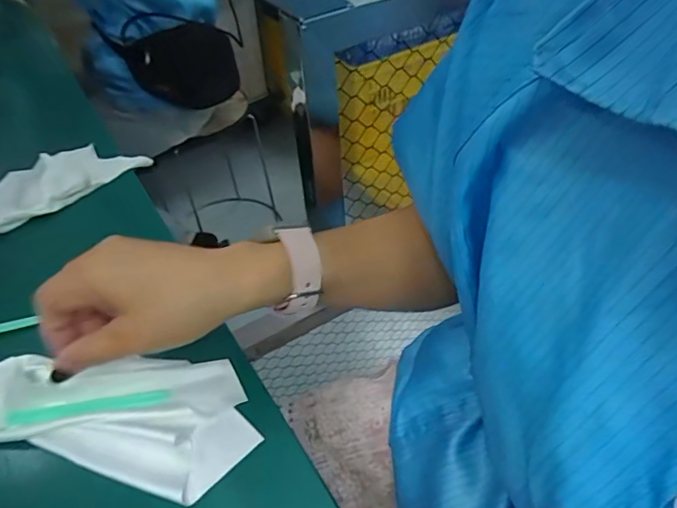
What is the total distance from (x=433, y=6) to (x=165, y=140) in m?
0.88

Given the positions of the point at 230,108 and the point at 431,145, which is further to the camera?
the point at 230,108

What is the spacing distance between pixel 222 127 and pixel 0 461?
3.104 ft

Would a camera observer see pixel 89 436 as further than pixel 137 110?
No

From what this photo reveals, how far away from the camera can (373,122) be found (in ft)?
1.35

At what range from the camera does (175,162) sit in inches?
57.21

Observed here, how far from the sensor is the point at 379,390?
1.568 ft

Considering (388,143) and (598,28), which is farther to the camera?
(388,143)

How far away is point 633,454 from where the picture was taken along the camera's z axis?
186mm

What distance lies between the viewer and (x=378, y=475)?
0.42 meters

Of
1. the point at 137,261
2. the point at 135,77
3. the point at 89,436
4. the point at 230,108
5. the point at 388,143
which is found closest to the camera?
the point at 137,261

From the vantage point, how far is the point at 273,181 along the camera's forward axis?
1.61 meters

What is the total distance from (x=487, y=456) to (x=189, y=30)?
0.94 m

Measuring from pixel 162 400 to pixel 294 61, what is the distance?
0.24 m

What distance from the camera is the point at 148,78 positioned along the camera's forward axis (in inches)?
38.46

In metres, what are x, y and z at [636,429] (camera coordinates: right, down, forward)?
(0.111, 0.065, 0.185)

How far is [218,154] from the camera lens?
1529 millimetres

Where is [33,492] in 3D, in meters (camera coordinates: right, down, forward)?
(-0.200, 0.156, 0.323)

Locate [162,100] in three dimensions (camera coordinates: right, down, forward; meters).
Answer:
(-0.362, -0.316, 1.019)

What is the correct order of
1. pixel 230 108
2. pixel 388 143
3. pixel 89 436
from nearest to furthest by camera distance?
pixel 89 436 < pixel 388 143 < pixel 230 108

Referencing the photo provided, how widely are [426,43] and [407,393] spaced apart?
0.916 feet

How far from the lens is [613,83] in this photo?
167 millimetres

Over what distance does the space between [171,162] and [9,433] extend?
123.7 cm
